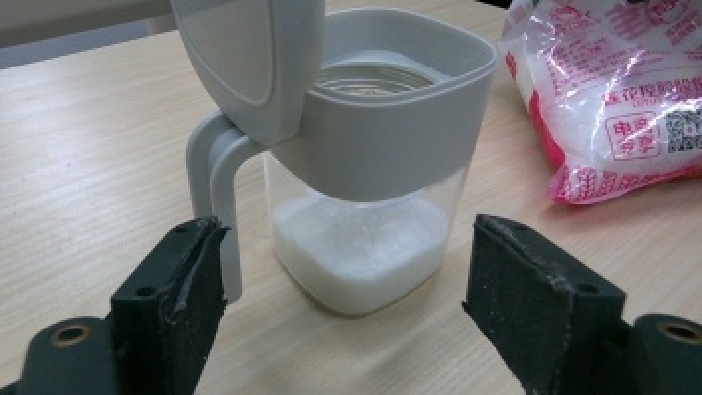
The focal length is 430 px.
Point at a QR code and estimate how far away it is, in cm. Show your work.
Pixel: (689, 122)
Opposite edges: (688, 111), (691, 150)
Size in the image = √((691 − 688)² + (150 − 111)²) = 39 px
Actual size ≈ 2.1 cm
Distance from the camera = focal length × actual size ÷ size in the image = 430 × 2.1 ÷ 39 = 23.2 cm
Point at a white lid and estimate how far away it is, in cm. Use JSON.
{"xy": [250, 18], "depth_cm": 9.1}
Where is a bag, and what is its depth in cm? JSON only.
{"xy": [621, 66], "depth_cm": 25.0}
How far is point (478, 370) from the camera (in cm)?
17.2
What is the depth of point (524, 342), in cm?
8.1
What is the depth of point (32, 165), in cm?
28.0
